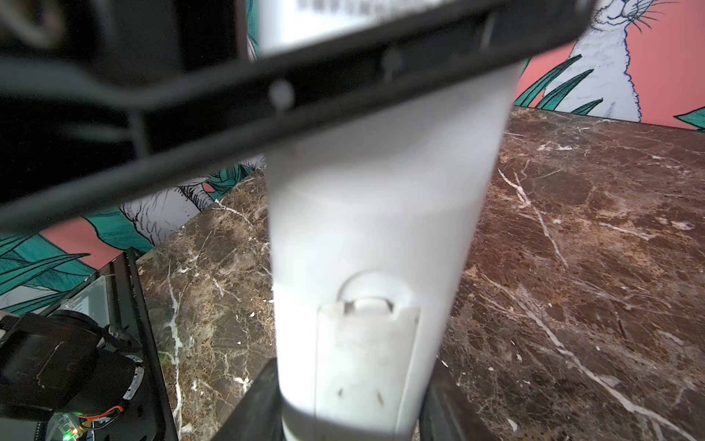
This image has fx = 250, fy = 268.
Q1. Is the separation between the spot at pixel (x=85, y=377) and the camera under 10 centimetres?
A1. No

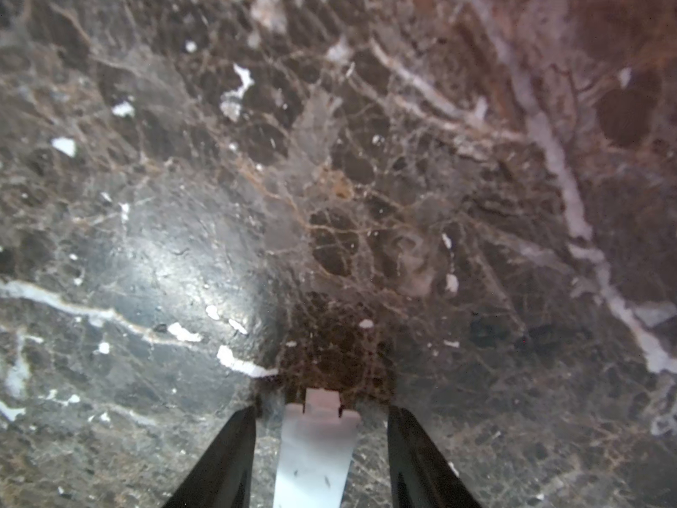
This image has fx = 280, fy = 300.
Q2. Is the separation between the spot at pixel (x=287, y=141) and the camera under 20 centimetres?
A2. Yes

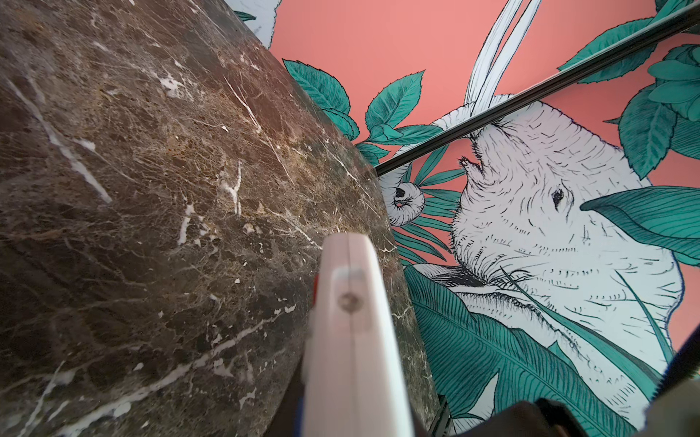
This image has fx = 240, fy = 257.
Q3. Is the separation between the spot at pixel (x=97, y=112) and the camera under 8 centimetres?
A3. No

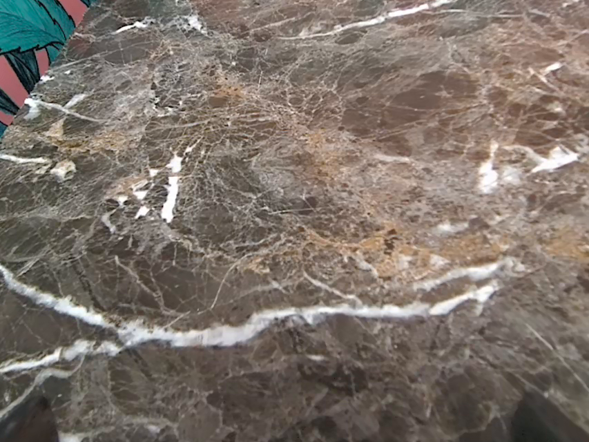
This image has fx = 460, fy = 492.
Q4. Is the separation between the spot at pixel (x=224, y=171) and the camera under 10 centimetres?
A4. No

